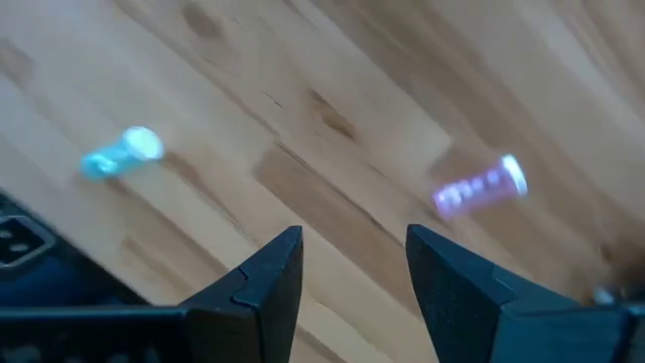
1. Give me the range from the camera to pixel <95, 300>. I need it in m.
About 0.322 m.
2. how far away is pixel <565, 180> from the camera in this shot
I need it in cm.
About 25.2 cm.
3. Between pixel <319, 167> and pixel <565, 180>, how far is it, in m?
About 0.193 m.
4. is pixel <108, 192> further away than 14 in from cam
No.
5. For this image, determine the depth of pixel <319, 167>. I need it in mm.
About 266 mm.
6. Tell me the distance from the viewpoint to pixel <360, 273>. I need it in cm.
About 29.5 cm.
